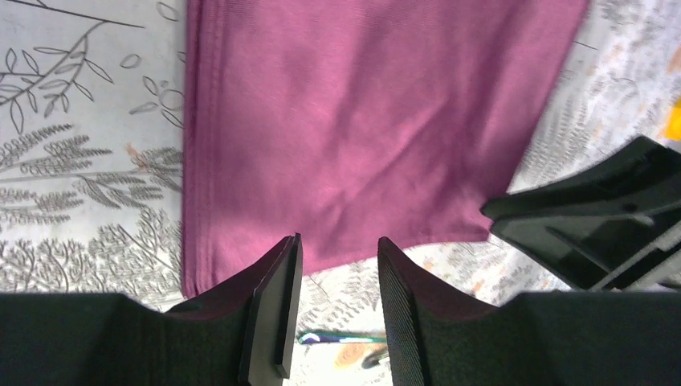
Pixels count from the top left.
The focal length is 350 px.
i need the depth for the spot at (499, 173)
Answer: 0.272 m
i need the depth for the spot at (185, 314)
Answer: 0.066 m
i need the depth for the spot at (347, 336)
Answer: 0.282 m
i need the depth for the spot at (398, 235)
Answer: 0.249 m
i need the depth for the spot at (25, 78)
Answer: 0.103 m
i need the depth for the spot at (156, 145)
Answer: 0.132 m
